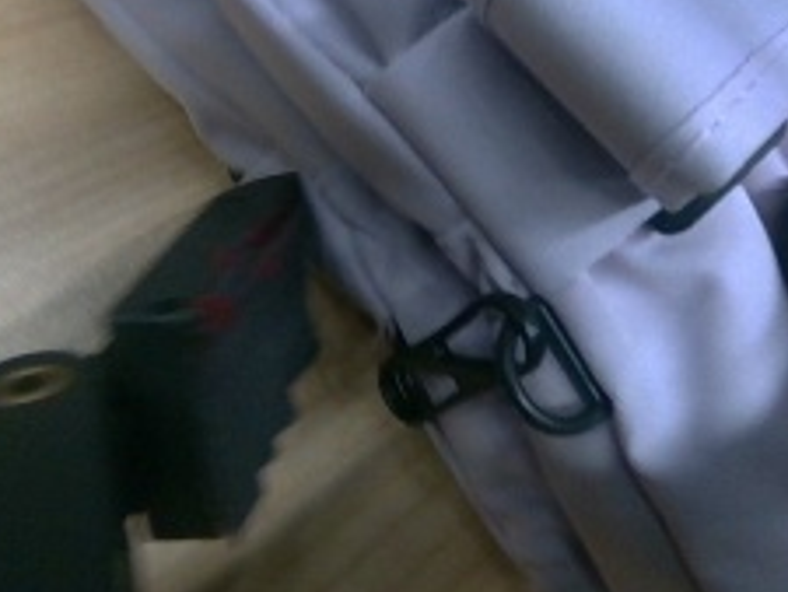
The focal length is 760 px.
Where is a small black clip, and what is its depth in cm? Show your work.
Pixel: (429, 376)
Edge pixels: (395, 354), (587, 368)
Size in pixels = √((587 − 395)² + (368 − 354)²) = 193 px
Actual size ≈ 2.2 cm
Distance = focal length × actual size / size in pixels = 760 × 2.2 / 193 = 8.7 cm
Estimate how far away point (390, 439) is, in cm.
10.3
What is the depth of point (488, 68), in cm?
7.9
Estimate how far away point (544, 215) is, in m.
0.08
